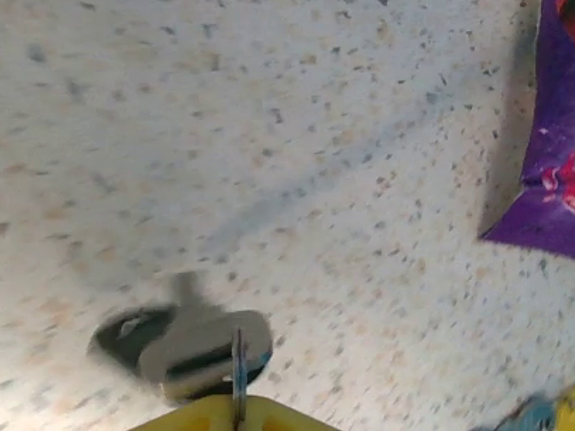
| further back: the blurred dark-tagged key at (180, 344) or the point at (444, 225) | The point at (444, 225). |
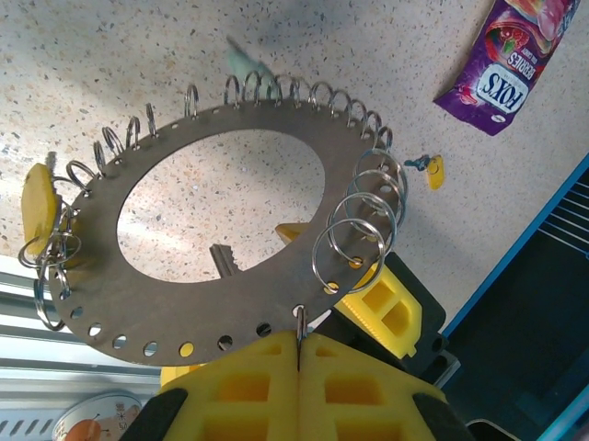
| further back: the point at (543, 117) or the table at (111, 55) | The point at (543, 117). |
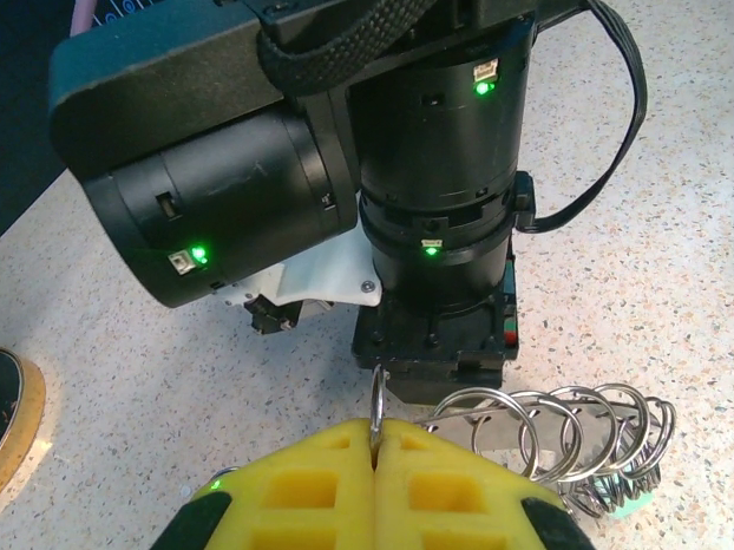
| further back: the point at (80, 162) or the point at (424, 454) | The point at (80, 162). |
